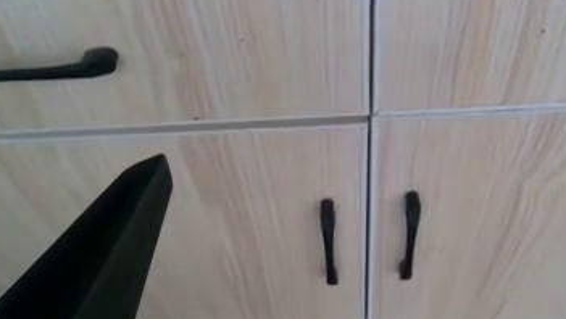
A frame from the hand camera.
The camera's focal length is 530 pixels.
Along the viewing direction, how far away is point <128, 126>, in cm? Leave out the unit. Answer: 42.4
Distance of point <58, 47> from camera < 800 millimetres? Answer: Yes
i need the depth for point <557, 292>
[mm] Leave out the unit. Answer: 561
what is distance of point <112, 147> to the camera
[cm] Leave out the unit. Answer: 44.1
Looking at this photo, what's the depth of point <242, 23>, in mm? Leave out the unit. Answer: 351
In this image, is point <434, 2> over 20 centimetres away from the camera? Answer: Yes
